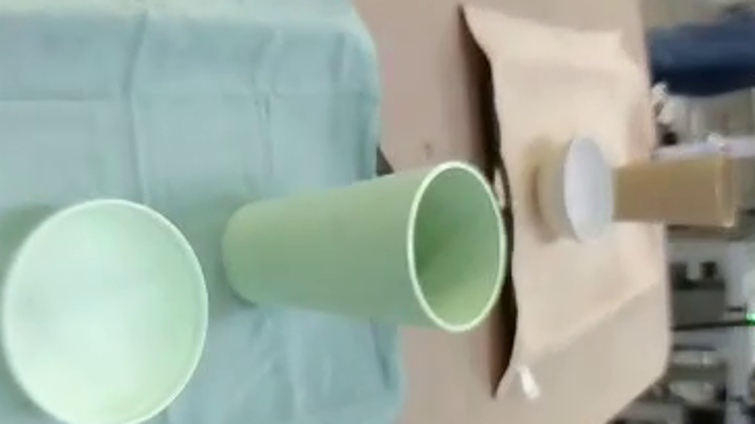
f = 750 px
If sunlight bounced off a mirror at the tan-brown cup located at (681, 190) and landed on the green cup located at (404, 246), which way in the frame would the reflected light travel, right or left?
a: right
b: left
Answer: b
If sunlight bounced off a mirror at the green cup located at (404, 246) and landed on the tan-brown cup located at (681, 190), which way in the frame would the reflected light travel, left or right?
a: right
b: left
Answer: a
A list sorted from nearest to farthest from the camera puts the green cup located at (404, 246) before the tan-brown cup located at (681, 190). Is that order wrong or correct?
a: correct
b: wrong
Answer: a
